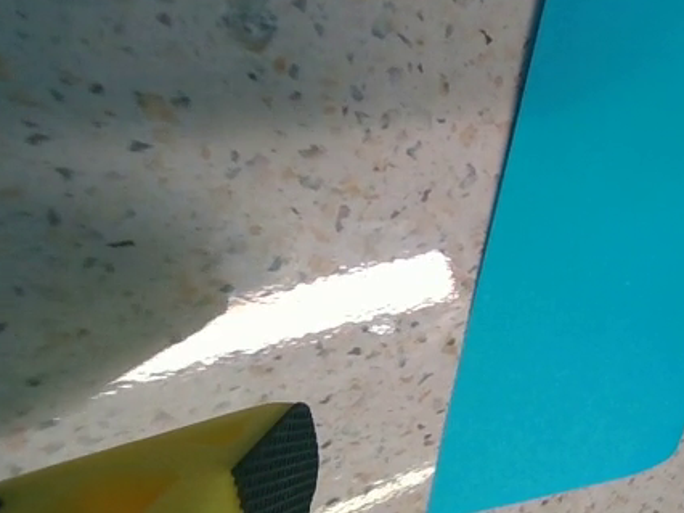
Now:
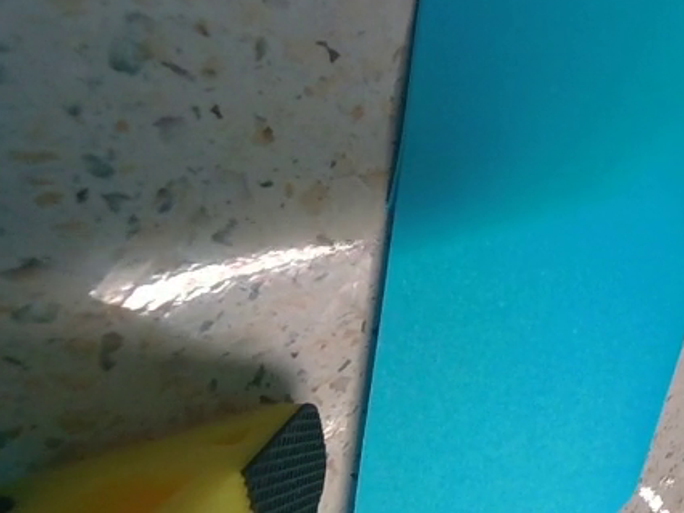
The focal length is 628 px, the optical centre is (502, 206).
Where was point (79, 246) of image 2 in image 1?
[338, 143]
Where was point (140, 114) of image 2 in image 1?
[381, 64]
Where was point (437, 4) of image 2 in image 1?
[553, 12]
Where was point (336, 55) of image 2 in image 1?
[490, 40]
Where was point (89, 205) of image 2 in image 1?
[347, 117]
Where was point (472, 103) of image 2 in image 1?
[571, 84]
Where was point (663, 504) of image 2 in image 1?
out of view
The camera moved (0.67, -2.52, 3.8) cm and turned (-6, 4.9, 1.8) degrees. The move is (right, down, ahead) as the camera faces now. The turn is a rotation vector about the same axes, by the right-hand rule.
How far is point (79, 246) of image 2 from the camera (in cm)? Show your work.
Same point in image 1: (338, 143)
Lens distortion: small
With the camera's turn undone = (338, 143) rotated by (6, -4.9, -1.8) degrees = (273, 79)
Disparity in x = 273 - 79 = 194 px
Pixels from centre = 273 - 502 = -229 px
Depth = (focal length × move right - pixels from centre × move ahead) / disparity = (628 × 0.67 - (-229) × 3.8) / 194 = (420.76 - (-870.2)) / 194 = 1290.96 / 194 = 6.7 cm
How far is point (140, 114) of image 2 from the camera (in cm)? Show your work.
Same point in image 1: (381, 64)
Lens distortion: small
With the camera's turn undone = (381, 64) rotated by (6, -4.9, -1.8) degrees = (314, -6)
Disparity in x = 314 - 140 = 174 px
Pixels from centre = 314 - 502 = -188 px
Depth = (focal length × move right - pixels from centre × move ahead) / disparity = (628 × 0.67 - (-188) × 3.8) / 174 = (420.76 - (-714.4)) / 174 = 1135.16 / 174 = 6.5 cm
